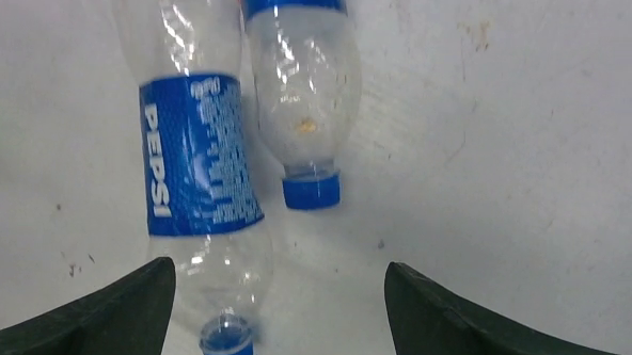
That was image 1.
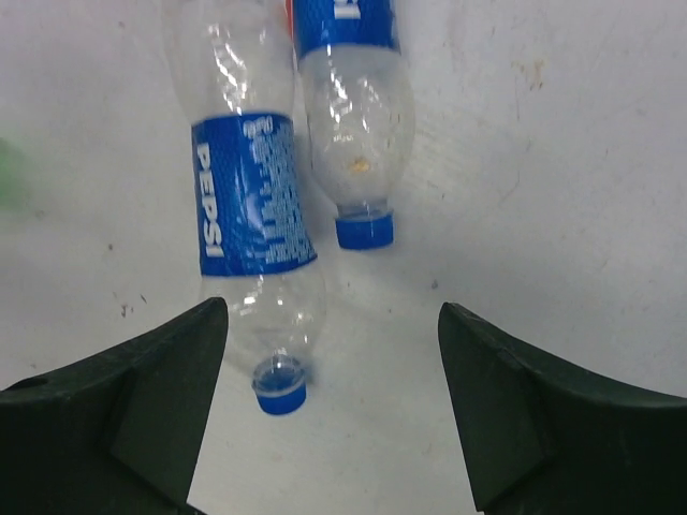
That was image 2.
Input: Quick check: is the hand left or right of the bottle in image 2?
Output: Right.
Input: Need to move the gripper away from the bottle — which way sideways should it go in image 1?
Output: Right.
